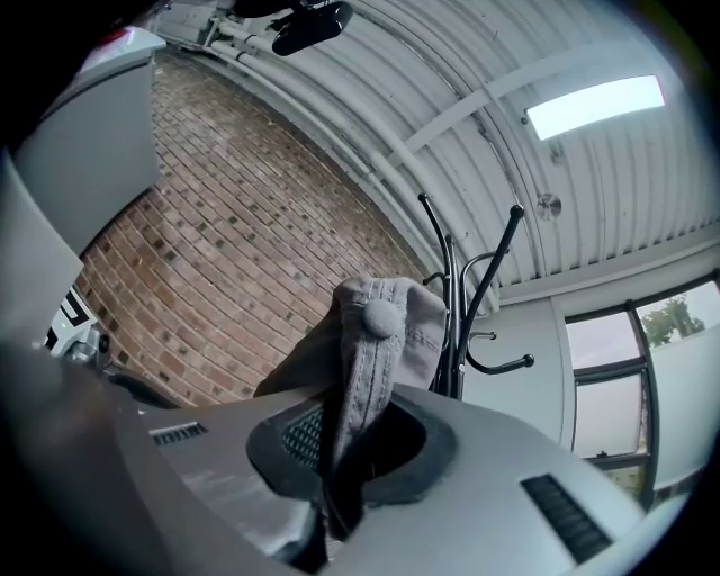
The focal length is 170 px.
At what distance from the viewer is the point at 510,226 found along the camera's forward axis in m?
0.188

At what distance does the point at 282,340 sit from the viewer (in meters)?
0.667

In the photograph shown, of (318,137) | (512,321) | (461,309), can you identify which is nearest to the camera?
(461,309)

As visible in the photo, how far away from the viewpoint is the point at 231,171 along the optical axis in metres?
0.619

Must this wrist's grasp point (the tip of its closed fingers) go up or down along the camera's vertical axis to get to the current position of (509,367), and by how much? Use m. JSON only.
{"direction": "down", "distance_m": 0.066}

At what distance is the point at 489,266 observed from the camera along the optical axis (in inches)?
8.68

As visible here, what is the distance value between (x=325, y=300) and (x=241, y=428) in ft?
2.620

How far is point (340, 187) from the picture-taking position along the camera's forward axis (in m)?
1.075

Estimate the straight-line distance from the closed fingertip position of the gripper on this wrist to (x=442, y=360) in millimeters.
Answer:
193

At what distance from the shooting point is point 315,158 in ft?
3.248

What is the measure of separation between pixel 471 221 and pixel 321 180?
1.377 metres

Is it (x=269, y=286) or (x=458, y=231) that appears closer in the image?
(x=269, y=286)

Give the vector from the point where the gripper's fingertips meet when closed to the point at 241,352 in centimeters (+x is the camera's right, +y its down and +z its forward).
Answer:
(-45.7, 18.7, 44.6)

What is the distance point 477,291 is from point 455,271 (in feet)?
0.417

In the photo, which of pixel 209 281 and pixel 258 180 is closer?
pixel 209 281

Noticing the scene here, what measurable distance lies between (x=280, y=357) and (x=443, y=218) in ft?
4.520

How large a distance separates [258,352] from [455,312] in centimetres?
69.0

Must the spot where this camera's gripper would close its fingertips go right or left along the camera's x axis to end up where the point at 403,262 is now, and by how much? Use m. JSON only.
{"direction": "right", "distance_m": 0.340}

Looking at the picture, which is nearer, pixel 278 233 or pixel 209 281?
pixel 209 281

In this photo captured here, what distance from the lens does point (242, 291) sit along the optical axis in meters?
0.601

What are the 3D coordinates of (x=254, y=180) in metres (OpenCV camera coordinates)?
(-0.548, -0.564, 0.696)

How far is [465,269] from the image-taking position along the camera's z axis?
1.201ft

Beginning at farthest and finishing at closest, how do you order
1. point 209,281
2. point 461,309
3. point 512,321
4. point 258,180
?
point 512,321 > point 258,180 > point 209,281 > point 461,309

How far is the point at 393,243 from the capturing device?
1303 millimetres

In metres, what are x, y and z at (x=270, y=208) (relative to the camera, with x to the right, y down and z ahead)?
(-0.451, -0.405, 0.734)

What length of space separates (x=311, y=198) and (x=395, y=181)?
23.62 inches

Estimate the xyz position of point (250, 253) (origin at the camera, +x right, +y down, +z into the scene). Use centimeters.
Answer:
(-47.9, -15.8, 64.5)
